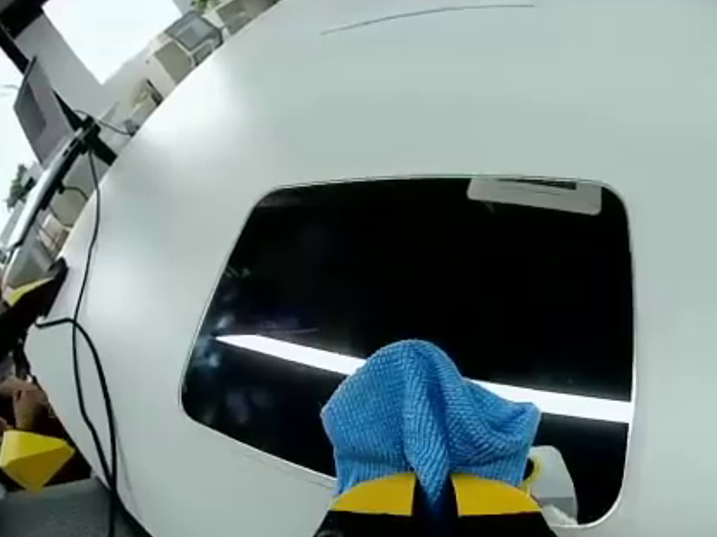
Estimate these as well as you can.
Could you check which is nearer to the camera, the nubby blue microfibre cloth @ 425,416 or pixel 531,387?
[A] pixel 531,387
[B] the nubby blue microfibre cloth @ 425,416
[B]
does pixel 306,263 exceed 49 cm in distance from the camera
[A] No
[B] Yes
[A]
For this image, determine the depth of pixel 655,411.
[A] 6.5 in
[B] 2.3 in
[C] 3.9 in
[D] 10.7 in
[C]
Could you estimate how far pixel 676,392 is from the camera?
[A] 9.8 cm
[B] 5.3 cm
[A]
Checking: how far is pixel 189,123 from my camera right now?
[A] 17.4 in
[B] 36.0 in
[A]
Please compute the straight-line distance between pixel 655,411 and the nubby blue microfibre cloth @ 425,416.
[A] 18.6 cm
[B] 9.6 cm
[B]
